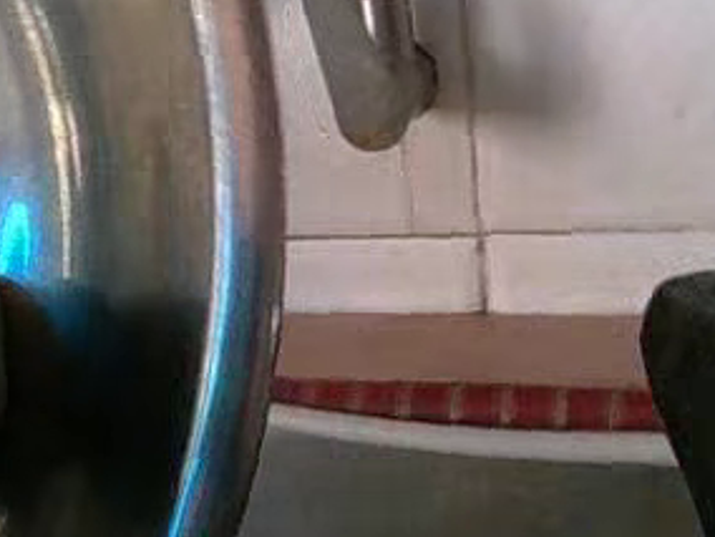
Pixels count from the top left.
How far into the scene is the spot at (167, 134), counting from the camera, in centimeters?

Close to 9.0 centimeters.

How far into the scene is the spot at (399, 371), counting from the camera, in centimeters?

Close to 42.2 centimeters.

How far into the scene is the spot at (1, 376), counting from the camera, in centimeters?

Close to 8.6 centimeters.

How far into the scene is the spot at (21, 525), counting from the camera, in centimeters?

Close to 9.8 centimeters.

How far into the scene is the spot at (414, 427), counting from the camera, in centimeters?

Close to 38.7 centimeters.

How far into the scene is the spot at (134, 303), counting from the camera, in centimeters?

Close to 9.5 centimeters.

